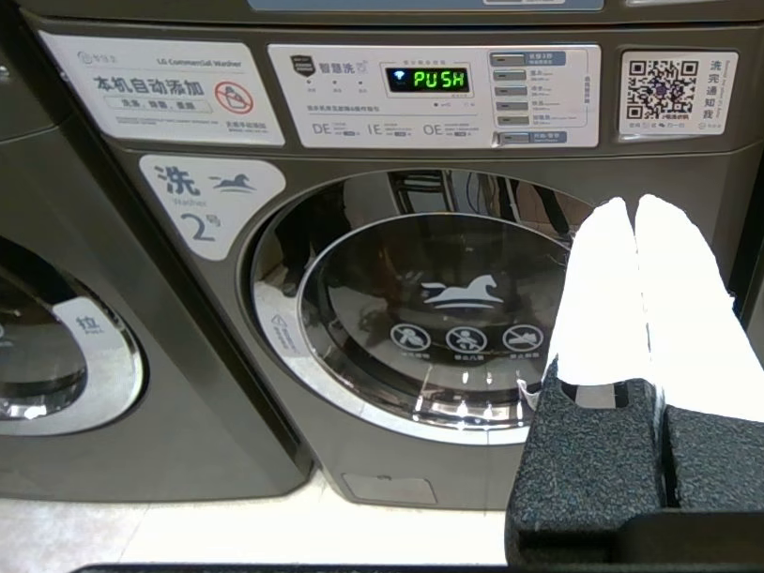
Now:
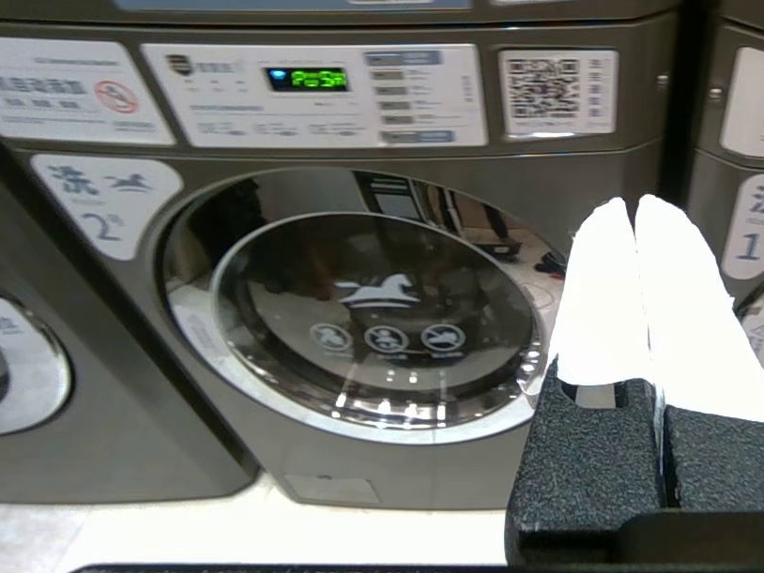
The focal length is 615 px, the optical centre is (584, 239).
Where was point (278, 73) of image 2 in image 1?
[400, 74]
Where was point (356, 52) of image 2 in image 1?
[482, 52]
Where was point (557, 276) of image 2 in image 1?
hidden
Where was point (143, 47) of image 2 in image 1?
[269, 48]
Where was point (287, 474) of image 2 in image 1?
[346, 474]
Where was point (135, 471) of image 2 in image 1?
[195, 470]
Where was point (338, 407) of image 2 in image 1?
[416, 411]
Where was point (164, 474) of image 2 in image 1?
[223, 474]
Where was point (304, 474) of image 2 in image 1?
[364, 474]
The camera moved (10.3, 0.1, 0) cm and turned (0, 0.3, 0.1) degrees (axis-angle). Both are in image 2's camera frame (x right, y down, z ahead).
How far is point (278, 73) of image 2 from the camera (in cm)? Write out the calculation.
Match in image 1: (400, 74)
Lens distortion: small
Corrected for the turn = (400, 74) rotated by (0, -0.3, -0.1) degrees = (396, 74)
Shift in x = 396 - 278 = 118 px
Pixels from centre = 396 - 584 = -188 px
Depth = (focal length * move right - pixels from centre * move ahead) / shift = (615 * 10.3 - (-188) * 0) / 118 = (6334.5 - 0) / 118 = 6334.5 / 118 = 53.7 cm
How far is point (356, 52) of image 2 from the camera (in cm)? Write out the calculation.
Match in image 1: (482, 52)
Lens distortion: small
Corrected for the turn = (482, 52) rotated by (0, -0.3, -0.1) degrees = (478, 52)
Shift in x = 478 - 356 = 122 px
Pixels from centre = 478 - 584 = -106 px
Depth = (focal length * move right - pixels from centre * move ahead) / shift = (615 * 10.3 - (-106) * 0) / 122 = (6334.5 - 0) / 122 = 6334.5 / 122 = 51.9 cm
